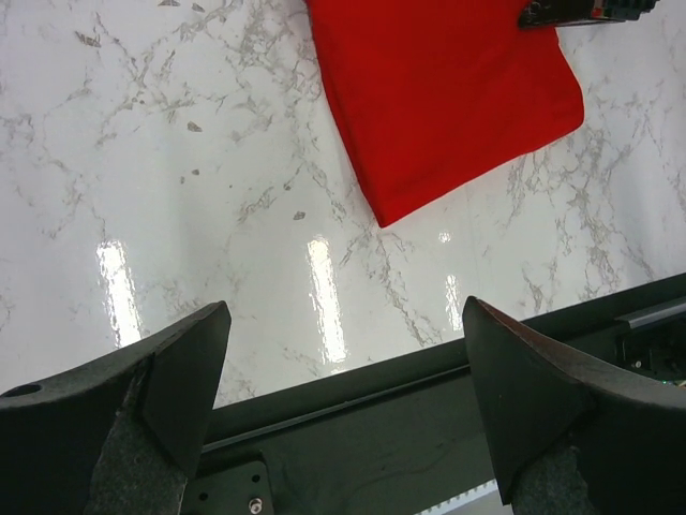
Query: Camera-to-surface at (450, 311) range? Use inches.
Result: approx. 15.8 in
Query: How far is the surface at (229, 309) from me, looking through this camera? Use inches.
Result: approx. 13.0 in
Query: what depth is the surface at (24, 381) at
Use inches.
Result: approx. 11.1 in
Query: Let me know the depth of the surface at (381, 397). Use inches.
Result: approx. 14.9 in
